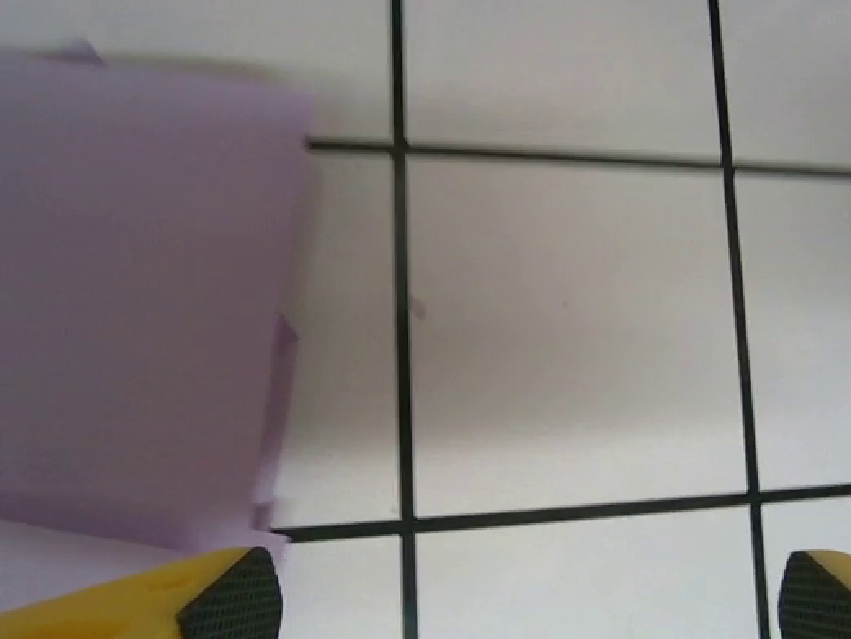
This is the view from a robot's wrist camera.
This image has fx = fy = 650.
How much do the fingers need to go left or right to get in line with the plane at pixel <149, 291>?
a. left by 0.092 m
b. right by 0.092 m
a.
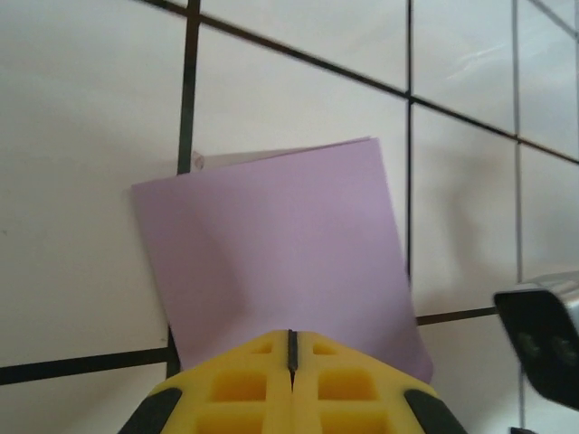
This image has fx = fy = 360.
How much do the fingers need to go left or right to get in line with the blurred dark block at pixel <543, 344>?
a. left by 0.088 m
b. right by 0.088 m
b.
